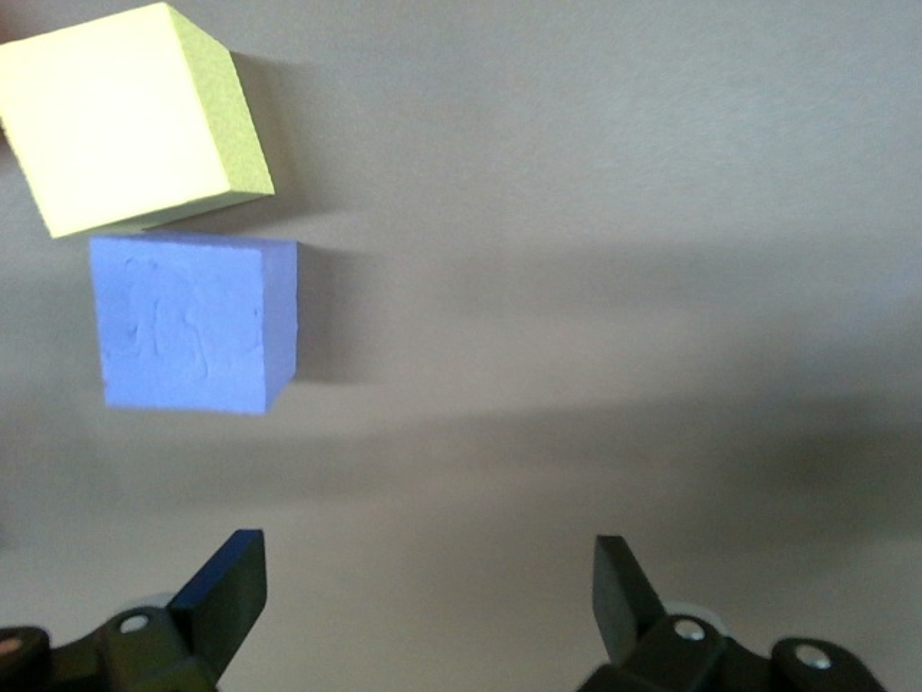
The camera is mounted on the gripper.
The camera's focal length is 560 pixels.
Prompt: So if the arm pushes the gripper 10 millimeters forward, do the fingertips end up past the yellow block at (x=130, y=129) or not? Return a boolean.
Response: false

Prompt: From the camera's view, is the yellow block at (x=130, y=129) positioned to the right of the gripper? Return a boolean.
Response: false

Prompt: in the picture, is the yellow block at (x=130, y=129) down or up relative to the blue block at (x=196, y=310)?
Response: up

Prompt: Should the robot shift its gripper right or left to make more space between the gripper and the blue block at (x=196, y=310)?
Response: right

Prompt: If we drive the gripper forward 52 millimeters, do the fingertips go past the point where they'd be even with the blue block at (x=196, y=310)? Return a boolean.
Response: true

